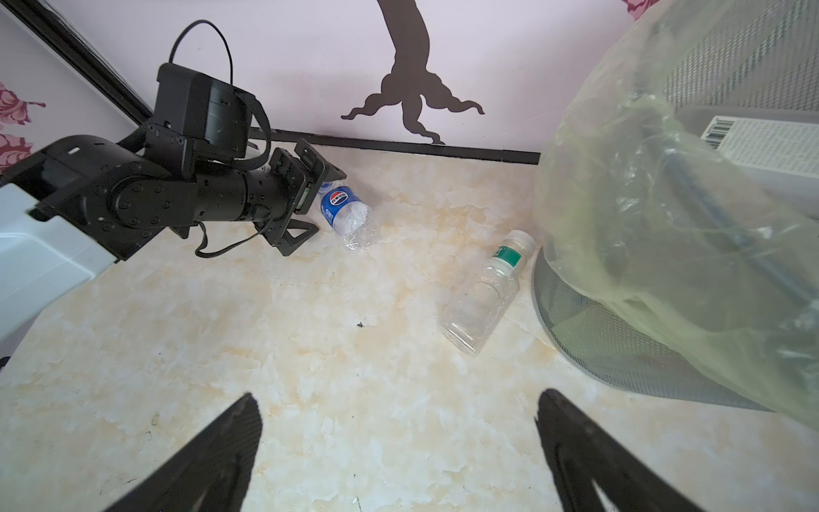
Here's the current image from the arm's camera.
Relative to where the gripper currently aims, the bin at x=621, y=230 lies 114 mm right and 28 mm up.
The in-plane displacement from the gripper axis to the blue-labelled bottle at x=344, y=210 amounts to 72 mm left and 57 mm down.
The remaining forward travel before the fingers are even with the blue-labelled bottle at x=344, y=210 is 323 mm.
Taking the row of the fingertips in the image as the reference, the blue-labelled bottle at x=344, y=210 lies above it.
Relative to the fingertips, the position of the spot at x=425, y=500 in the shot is lower.
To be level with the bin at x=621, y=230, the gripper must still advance 68 mm.
